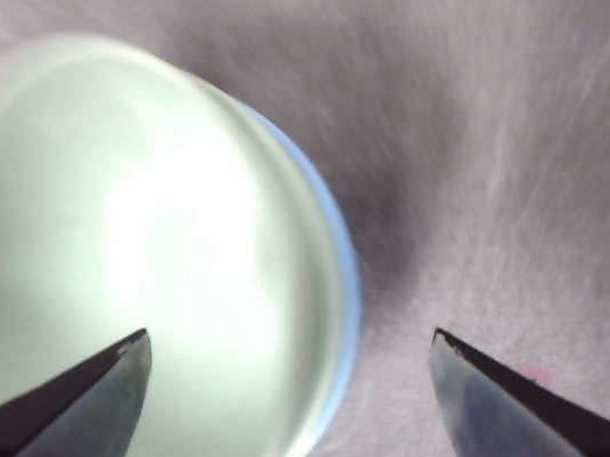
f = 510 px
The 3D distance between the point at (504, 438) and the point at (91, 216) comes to eighteen centimetres.
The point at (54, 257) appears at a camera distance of twenty-one centimetres.
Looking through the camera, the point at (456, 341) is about eleven centimetres away.
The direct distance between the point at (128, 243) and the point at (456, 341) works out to fifteen centimetres.
